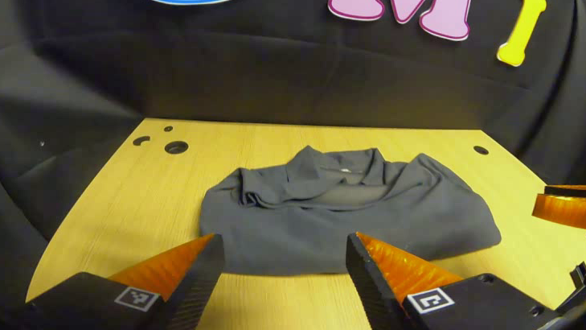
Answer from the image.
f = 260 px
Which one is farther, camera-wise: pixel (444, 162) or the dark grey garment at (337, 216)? Pixel (444, 162).
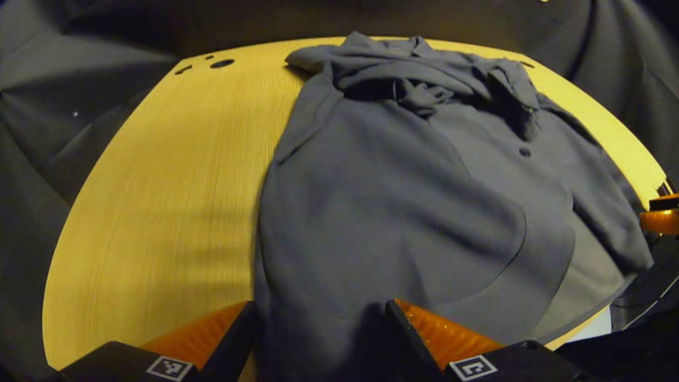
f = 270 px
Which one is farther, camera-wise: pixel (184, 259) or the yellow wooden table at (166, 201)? The yellow wooden table at (166, 201).
